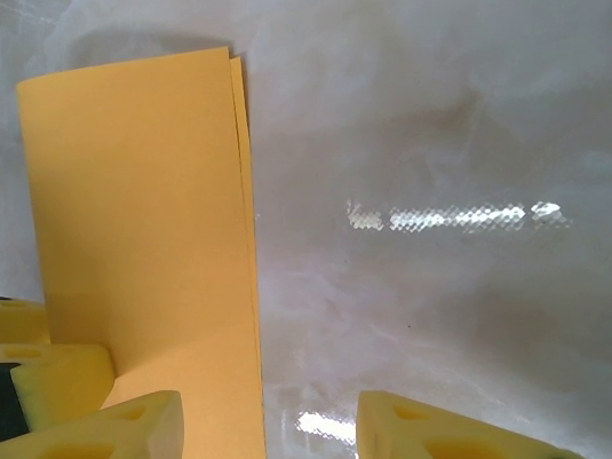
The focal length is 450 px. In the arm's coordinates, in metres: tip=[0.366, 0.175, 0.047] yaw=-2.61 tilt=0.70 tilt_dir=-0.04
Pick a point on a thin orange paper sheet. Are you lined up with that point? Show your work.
Thin orange paper sheet: at (136, 156)
Going straight down, the gripper lands at: (351, 357)
Offset right in the picture ≈ -0.073 m
Offset up in the picture ≈ 0.059 m
Picture right, in the arm's axes = (cos(yaw), sin(yaw)) = (cos(-2.61), sin(-2.61)) = (-0.862, -0.507)
Picture up, in the arm's axes = (-sin(yaw), cos(yaw)) = (0.507, -0.862)
Move = offset right * picture right + offset up * picture up = -0.073 * (-0.862, -0.507) + 0.059 * (0.507, -0.862) = (0.093, -0.014) m
New position = tip + move = (0.366, 0.175) + (0.093, -0.014) = (0.459, 0.161) m
Length of the move = sqrt(0.093^2 + (-0.014)^2) = 0.094 m
Lined up (within 0.02 m)? 0.094 >= 0.02, so no
